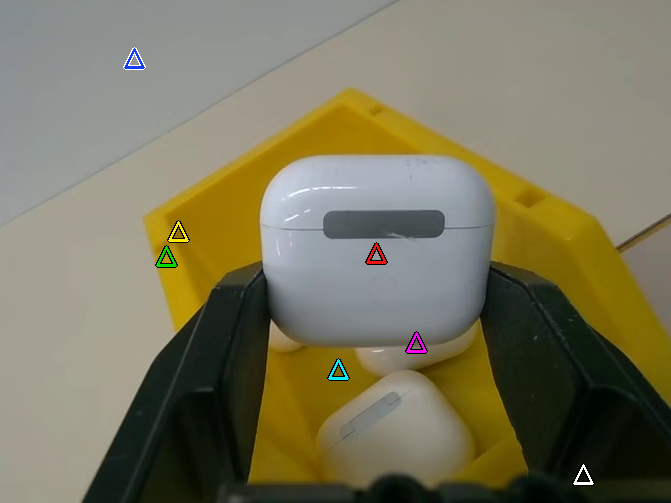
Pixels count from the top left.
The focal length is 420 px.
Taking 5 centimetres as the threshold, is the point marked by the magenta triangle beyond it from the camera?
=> Yes.
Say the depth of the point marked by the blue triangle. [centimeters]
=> Around 37.9 centimetres.
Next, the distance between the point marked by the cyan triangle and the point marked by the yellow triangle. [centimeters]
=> Around 9.2 centimetres.
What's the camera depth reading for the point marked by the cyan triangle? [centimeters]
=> Around 17.9 centimetres.
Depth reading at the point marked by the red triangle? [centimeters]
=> Around 8.3 centimetres.
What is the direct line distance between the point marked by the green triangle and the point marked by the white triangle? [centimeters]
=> Around 15.0 centimetres.
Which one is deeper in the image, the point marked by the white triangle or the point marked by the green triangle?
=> The point marked by the green triangle.
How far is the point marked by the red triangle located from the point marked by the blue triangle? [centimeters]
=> Around 39.8 centimetres.
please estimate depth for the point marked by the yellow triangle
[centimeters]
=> Around 18.1 centimetres.
